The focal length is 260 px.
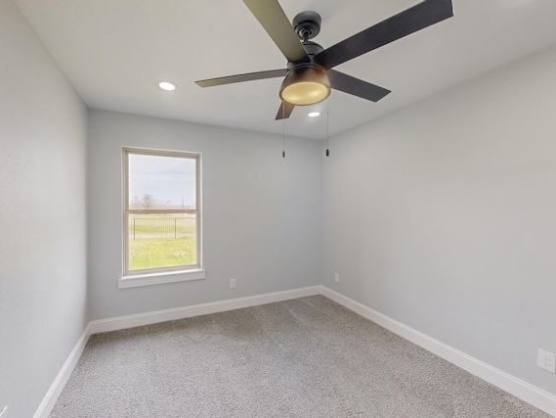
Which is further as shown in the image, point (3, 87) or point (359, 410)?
point (359, 410)

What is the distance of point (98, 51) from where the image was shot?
190 centimetres

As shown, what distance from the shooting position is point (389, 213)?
293 cm

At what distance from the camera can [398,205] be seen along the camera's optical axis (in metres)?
2.82

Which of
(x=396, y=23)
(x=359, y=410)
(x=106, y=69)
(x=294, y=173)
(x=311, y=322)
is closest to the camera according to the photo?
(x=396, y=23)

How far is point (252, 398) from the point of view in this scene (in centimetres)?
192

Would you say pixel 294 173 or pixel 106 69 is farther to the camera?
pixel 294 173

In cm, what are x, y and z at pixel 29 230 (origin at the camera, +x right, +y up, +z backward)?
(-148, -13, -164)

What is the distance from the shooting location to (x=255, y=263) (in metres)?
3.72

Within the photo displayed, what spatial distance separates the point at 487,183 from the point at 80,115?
3749 mm

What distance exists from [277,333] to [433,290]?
1680mm

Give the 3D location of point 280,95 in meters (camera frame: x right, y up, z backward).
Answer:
(0.02, 0.64, -1.48)

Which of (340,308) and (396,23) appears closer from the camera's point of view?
(396,23)

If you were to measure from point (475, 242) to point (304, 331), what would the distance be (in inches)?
75.6

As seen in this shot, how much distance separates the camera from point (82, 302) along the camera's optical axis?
2701mm

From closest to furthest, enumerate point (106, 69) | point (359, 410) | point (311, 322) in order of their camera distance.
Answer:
1. point (359, 410)
2. point (106, 69)
3. point (311, 322)

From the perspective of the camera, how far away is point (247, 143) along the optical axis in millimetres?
3641

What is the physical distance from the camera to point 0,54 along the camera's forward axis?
4.47 feet

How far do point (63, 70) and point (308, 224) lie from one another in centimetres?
320

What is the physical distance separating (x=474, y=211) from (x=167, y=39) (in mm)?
2668

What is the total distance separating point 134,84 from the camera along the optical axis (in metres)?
2.37

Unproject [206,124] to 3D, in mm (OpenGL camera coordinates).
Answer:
(-911, 1085, -3415)

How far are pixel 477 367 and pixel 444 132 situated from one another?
205 cm
